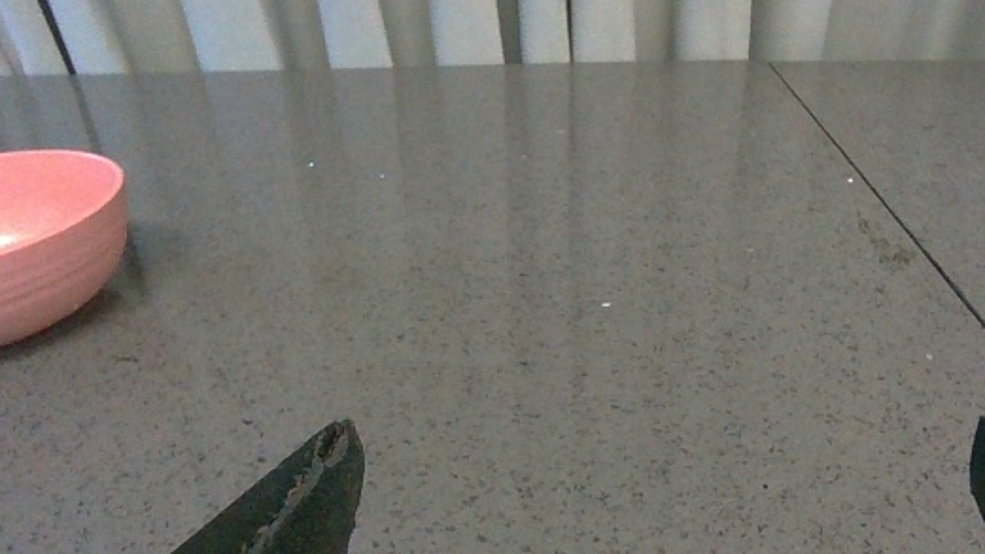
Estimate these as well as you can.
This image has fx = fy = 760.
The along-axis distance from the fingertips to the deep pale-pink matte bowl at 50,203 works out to 28 cm.
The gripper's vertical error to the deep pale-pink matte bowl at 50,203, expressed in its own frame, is 10 cm down.
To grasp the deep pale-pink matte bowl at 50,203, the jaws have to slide left.
